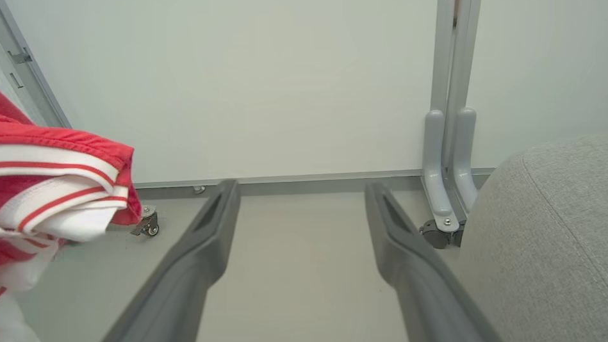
Guess how far the seat @ (596,242) is from the lens. Report lengths in mm. Digits only.
Answer:
257
Taking the striped red garment @ (7,190) as the closer one, how much farther is the spot at (230,326)? Report lengths in mm. Digits only.
Answer:
422
How far back from the lens is the spot at (142,335)? Report lengths in mm. Digits only.
Answer:
59
Which one is farther, camera-wise: the spot at (519,243) or the spot at (108,110)?
Answer:
spot at (108,110)
Tell me the distance from the viewpoint to the spot at (392,75). Report lengths in mm. Digits only.
Answer:
679
please estimate depth for the spot at (37,206)
Report lengths in mm. Digits only.
Answer:
179
